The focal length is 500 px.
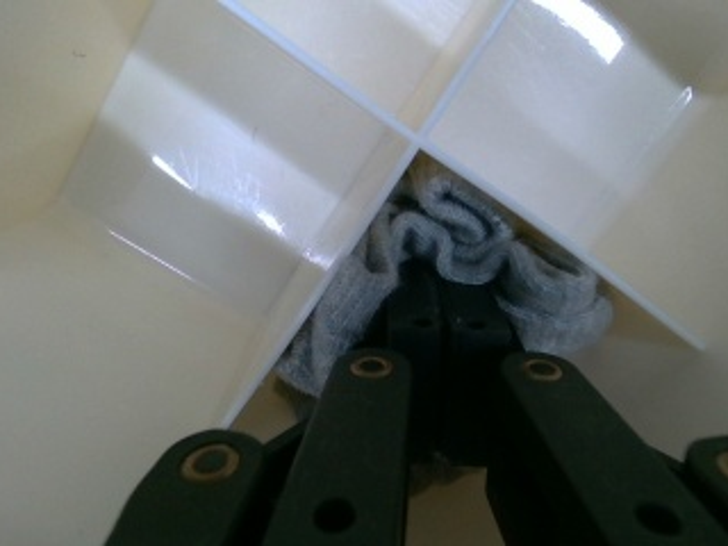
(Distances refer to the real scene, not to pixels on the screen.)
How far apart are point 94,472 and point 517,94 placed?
10.9 cm

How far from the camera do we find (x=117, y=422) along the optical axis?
0.277 feet

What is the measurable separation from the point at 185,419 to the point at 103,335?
2.5cm

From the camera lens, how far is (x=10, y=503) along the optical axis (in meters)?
0.06

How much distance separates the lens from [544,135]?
4.47 inches

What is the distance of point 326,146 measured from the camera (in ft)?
0.38

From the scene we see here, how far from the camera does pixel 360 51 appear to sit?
10.8 centimetres

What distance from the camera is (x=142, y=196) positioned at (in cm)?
11.8

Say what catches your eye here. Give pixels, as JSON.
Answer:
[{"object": "dividers", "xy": [360, 214]}, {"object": "bunched grey sock", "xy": [474, 233]}]

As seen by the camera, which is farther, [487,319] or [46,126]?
[46,126]

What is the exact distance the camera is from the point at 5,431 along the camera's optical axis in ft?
0.23

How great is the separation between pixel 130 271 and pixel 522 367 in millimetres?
93

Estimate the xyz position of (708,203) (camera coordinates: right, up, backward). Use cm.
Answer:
(6.8, 1.4, -9.4)

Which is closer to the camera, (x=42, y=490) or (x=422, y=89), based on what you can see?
(x=42, y=490)

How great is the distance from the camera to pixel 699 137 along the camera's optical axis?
106mm

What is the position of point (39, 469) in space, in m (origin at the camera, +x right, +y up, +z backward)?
(-0.045, -0.027, -0.070)

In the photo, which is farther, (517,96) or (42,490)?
(517,96)
